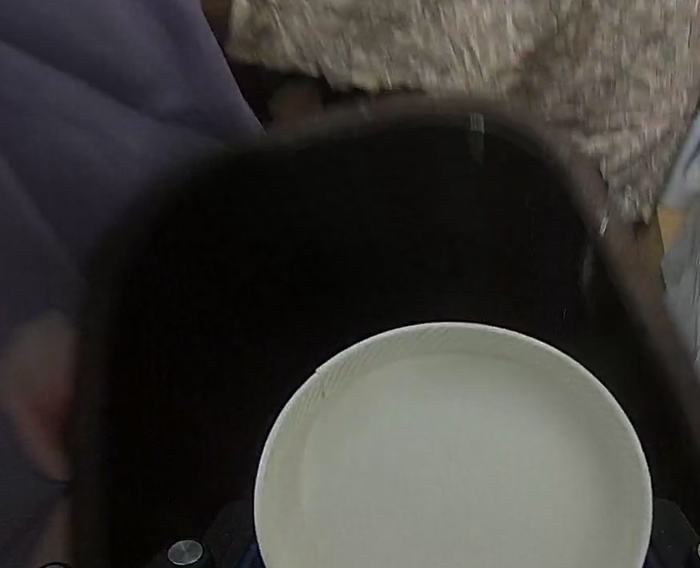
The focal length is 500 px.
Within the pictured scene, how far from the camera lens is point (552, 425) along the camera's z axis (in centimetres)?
8.2

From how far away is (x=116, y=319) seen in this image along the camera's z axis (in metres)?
0.202

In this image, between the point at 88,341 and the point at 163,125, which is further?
the point at 163,125

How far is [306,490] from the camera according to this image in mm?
80

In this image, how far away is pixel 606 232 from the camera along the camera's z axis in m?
0.151

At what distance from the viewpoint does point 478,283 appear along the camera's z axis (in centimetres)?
26.3

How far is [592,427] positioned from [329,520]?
0.165 feet

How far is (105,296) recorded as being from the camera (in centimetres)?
19.7

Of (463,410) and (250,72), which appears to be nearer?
(463,410)

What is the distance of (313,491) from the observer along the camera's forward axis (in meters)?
0.080

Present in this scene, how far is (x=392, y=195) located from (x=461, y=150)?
1.77 inches

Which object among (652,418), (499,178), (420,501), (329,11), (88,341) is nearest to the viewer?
(420,501)

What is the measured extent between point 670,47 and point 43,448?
0.660 meters

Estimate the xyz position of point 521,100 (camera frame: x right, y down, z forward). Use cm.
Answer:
(20.1, -23.0, 55.6)

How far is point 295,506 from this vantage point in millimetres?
78

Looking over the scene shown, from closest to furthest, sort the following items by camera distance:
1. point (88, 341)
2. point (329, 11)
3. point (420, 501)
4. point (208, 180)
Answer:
point (420, 501) → point (88, 341) → point (208, 180) → point (329, 11)

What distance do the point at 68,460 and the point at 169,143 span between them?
6.35 inches

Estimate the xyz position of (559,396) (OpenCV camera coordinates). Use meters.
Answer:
(0.039, 0.021, 0.085)

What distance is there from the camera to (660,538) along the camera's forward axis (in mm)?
67

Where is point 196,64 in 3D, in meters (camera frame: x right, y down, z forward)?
(-0.083, -0.112, 0.229)

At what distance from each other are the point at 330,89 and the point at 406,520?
2.168ft

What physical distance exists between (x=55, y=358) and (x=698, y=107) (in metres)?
0.702

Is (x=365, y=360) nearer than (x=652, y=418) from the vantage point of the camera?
Yes
